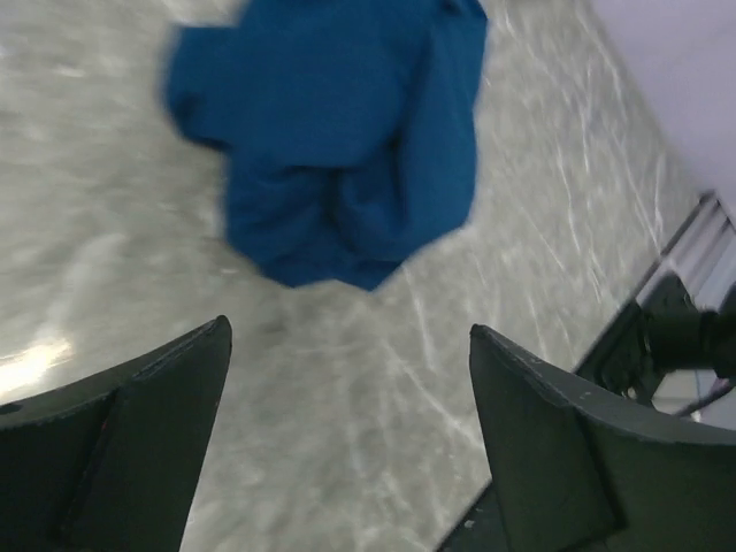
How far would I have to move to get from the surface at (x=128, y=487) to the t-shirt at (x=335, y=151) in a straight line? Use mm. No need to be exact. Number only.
216
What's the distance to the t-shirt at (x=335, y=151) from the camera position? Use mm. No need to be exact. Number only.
267
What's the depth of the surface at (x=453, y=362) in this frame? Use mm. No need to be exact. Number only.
371
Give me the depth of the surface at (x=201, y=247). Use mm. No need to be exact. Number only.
296
